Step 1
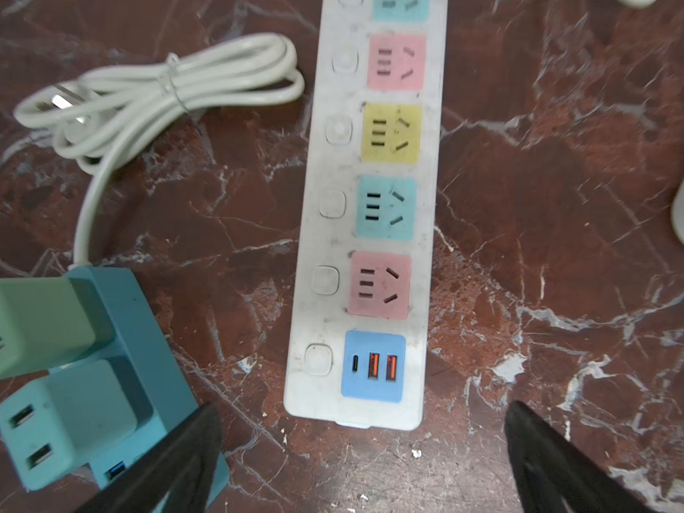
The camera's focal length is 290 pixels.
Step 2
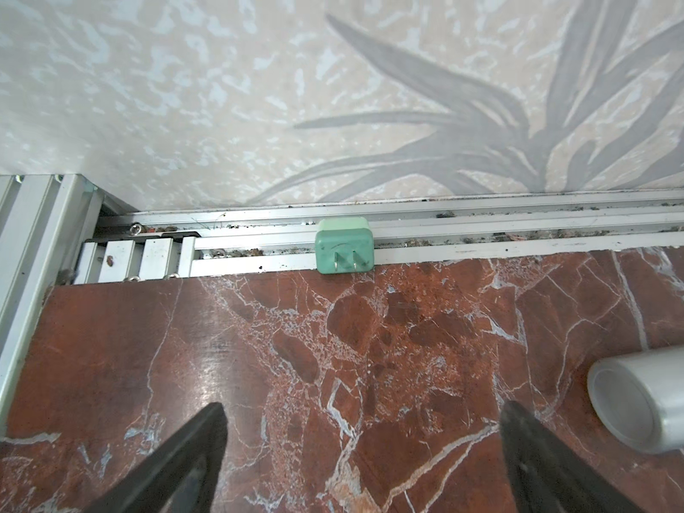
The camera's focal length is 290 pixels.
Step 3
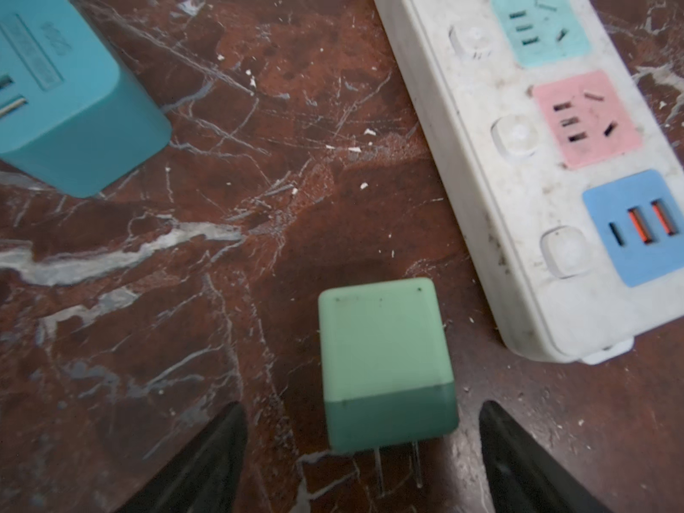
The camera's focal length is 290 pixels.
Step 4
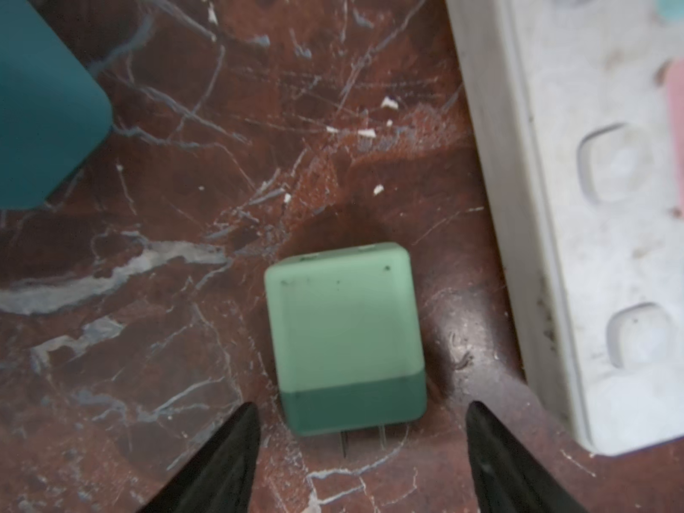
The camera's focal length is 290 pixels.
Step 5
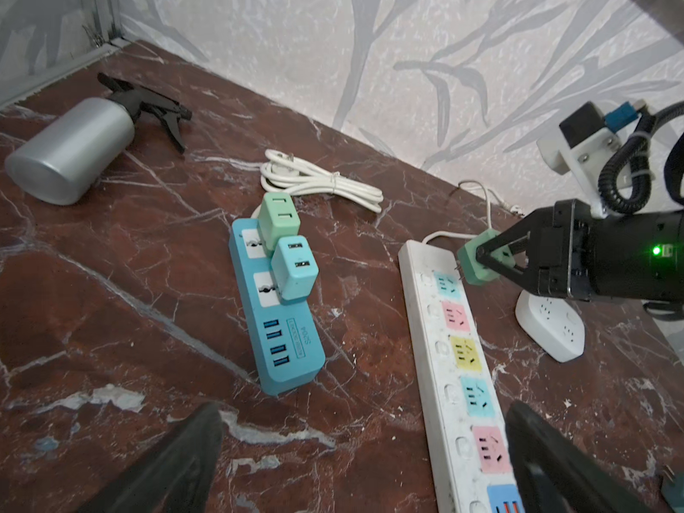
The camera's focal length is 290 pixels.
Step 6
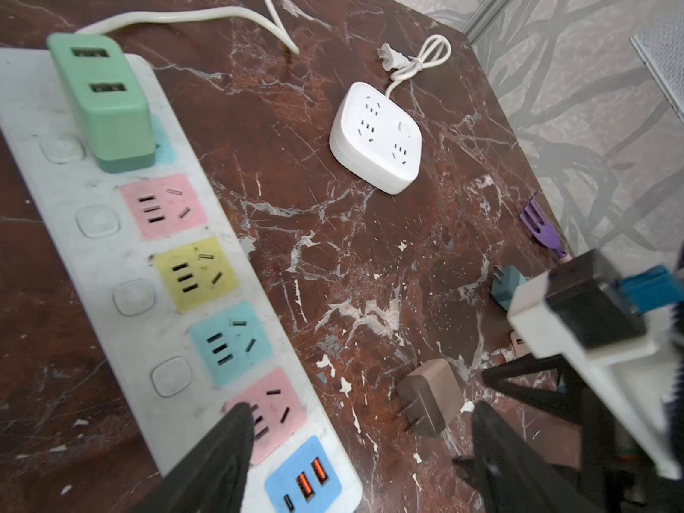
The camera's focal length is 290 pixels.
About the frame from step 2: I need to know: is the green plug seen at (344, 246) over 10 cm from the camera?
yep

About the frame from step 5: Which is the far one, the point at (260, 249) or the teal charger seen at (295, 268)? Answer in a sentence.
As for the point at (260, 249) and the teal charger seen at (295, 268), the farther away is the point at (260, 249).

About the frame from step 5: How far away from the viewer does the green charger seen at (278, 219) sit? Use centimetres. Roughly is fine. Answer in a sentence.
The estimated depth of the green charger seen at (278, 219) from the camera is 26 cm.

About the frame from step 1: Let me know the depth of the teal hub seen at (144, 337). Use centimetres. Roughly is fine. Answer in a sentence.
Looking through the camera, the teal hub seen at (144, 337) is about 20 cm away.

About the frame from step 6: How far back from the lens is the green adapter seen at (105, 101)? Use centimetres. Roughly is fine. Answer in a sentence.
The green adapter seen at (105, 101) sits 14 cm from the camera.

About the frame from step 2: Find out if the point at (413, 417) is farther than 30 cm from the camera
nope

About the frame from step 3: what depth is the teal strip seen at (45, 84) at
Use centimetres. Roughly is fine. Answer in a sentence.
The estimated depth of the teal strip seen at (45, 84) from the camera is 11 cm.

